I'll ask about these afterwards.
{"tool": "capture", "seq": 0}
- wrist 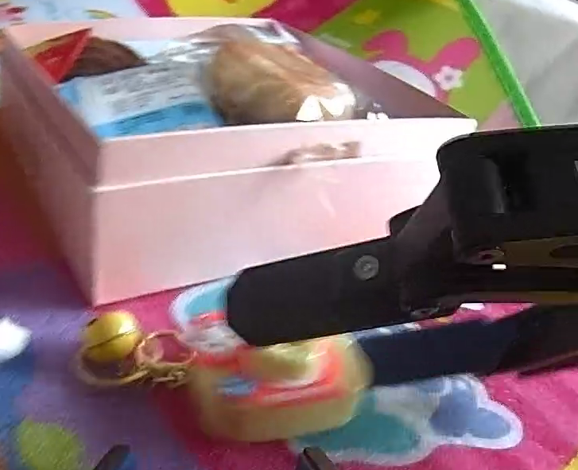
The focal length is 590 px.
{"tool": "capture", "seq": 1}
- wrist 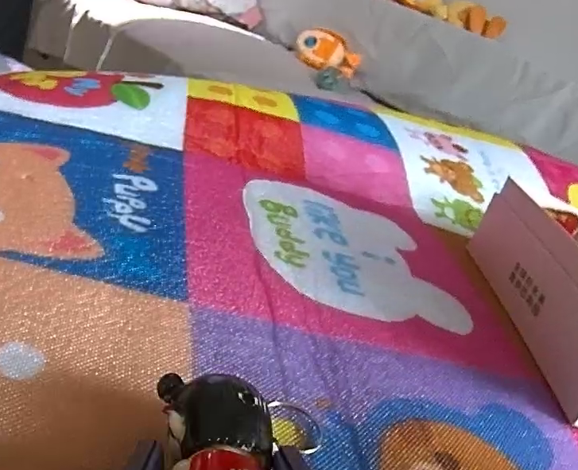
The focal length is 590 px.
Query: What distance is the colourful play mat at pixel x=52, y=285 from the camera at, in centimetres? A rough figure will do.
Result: About 21 cm.
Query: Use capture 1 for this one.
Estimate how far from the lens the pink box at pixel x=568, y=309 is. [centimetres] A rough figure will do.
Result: About 31 cm.
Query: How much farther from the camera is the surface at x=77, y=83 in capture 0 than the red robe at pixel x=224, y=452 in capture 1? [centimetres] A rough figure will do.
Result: 14 cm.
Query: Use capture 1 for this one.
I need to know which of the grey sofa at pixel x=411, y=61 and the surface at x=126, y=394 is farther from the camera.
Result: The grey sofa at pixel x=411, y=61.
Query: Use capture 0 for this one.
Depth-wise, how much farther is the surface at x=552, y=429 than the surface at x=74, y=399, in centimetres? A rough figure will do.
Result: About 3 cm.
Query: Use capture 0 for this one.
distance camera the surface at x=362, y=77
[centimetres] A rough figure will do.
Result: About 35 cm.
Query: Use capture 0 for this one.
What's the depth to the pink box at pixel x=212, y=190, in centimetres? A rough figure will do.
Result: About 22 cm.
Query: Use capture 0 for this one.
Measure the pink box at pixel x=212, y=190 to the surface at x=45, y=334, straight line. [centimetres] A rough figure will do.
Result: About 8 cm.
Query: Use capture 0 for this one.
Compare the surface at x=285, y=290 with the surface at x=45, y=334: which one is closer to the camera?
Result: The surface at x=285, y=290.
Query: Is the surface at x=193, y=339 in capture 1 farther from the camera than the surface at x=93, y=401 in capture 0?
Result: Yep.
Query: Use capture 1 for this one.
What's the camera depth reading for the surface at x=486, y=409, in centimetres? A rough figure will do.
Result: About 25 cm.
